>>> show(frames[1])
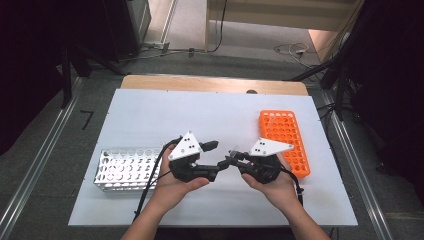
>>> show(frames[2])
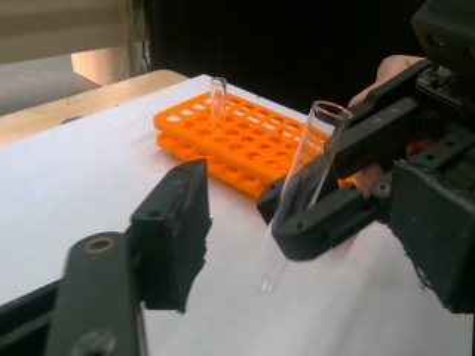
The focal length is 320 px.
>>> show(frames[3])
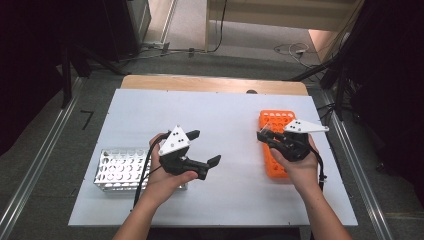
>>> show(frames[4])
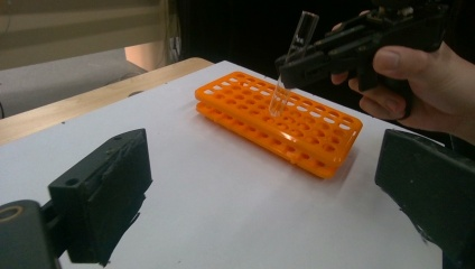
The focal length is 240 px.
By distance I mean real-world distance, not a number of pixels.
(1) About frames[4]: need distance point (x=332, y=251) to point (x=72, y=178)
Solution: ~10.2 inches
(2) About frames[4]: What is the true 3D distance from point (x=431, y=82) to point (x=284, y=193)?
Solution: ~7.4 inches
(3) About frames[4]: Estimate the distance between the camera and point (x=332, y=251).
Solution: ~9.8 inches
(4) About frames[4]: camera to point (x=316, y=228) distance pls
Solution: ~10.6 inches
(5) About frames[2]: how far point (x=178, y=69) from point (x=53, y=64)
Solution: ~49.4 inches
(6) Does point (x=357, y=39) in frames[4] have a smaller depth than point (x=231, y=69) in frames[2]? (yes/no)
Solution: yes
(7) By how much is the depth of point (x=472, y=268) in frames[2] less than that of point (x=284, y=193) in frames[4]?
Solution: 9.5 inches
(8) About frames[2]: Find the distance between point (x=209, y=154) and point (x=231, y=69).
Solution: ~42.9 inches
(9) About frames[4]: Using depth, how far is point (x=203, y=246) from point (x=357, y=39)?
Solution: ~9.4 inches
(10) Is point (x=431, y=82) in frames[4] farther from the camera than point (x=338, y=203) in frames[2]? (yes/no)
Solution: yes
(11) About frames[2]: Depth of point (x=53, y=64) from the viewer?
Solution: ~88.0 inches
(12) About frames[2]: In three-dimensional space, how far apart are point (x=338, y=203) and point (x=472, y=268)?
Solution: ~2.3 inches
